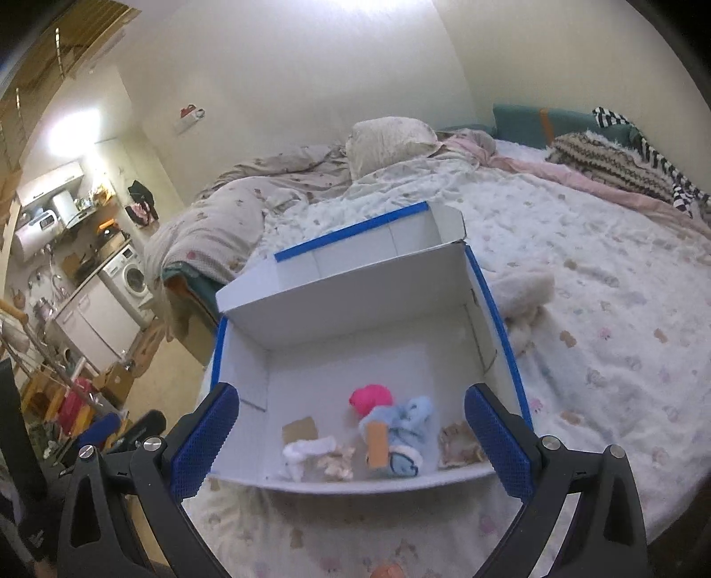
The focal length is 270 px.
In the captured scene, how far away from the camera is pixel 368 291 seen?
34.2cm

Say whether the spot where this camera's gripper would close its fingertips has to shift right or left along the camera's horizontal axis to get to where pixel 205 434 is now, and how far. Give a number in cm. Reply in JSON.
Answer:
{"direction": "left", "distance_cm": 5.3}

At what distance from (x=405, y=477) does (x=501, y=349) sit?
16.0 centimetres

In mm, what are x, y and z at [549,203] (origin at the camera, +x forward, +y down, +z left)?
(561, -283, -532)

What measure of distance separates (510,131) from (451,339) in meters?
1.392

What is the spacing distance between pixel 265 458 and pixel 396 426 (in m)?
0.207

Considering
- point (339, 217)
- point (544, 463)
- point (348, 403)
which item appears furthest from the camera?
point (339, 217)

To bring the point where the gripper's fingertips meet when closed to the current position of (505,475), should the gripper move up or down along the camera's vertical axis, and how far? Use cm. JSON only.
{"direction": "down", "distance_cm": 1.8}

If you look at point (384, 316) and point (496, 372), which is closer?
point (496, 372)

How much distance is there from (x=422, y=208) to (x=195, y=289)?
55.8 cm

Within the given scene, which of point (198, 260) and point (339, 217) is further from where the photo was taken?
point (339, 217)

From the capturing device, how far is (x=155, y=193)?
2.624 metres

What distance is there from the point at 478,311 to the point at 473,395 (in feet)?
0.797

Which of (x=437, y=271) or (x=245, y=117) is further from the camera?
(x=245, y=117)

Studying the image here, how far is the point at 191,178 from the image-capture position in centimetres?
143.9

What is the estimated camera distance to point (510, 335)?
32.6 centimetres

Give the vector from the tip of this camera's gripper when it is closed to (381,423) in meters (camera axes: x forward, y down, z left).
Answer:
(0.142, 0.085, -0.029)

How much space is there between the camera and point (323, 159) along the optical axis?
1399 mm

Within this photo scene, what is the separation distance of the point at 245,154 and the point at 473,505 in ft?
6.132

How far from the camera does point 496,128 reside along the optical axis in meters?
1.151

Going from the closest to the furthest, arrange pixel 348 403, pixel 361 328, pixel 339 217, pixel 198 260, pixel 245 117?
pixel 348 403 < pixel 361 328 < pixel 198 260 < pixel 339 217 < pixel 245 117

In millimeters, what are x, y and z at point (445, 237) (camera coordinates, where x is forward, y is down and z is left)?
(438, -120, -157)

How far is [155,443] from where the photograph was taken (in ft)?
0.203

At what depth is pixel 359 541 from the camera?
0.733 feet

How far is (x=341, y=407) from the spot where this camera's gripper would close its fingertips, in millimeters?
245

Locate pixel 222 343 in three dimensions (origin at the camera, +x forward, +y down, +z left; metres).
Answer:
(0.342, 0.048, 0.179)

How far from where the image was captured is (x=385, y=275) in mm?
321
